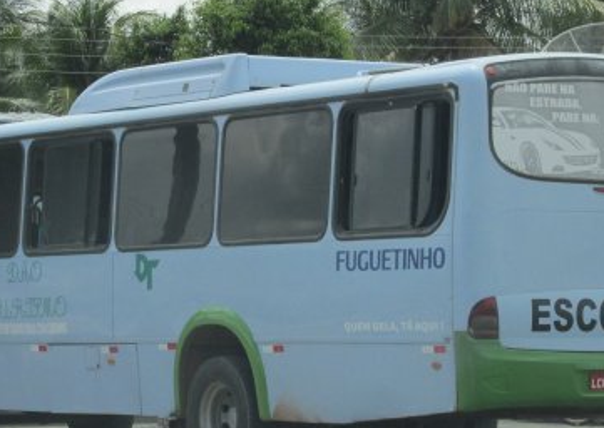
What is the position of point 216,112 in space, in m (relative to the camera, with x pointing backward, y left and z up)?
(-15.60, 0.69, 0.81)

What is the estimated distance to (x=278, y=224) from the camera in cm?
1488

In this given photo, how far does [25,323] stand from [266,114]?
3.71 metres

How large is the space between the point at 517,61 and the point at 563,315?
1.78 metres

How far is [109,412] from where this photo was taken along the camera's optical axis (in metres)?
16.5

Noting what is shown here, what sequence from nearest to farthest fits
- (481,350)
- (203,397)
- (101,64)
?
(481,350) → (203,397) → (101,64)

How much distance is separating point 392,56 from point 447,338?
3009 centimetres

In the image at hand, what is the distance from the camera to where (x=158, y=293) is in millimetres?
16013

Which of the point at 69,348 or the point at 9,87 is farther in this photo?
the point at 9,87

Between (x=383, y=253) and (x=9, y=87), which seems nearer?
(x=383, y=253)

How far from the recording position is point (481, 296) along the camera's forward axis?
13.1m

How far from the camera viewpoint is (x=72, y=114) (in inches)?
694

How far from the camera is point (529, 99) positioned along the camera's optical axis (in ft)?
44.2

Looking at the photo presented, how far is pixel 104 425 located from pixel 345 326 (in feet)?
20.8

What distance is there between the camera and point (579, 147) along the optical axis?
536 inches

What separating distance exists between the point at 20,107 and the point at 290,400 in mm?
33122

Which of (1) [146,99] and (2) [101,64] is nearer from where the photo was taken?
(1) [146,99]

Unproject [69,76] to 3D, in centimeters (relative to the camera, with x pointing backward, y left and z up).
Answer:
(-4714, 566, 336)

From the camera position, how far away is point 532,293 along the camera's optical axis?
13.3 m

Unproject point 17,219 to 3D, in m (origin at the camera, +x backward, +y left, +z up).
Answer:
(-17.78, 2.61, -0.05)

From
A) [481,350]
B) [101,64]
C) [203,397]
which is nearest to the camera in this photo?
[481,350]

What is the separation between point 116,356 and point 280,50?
49.7 feet

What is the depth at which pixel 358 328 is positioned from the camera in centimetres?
1402
